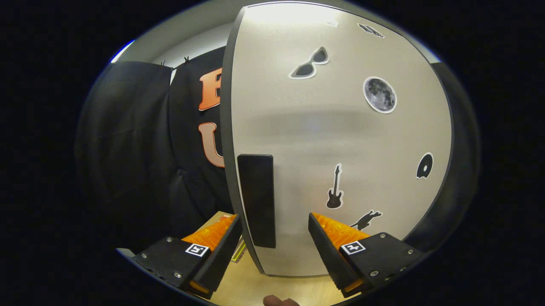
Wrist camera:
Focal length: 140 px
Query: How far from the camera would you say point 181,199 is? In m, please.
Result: 0.792 metres.
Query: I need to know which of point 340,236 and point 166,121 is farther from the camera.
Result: Point 166,121.
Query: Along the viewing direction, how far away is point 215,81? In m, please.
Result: 0.662 metres.
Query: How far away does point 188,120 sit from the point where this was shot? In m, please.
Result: 0.767 metres.
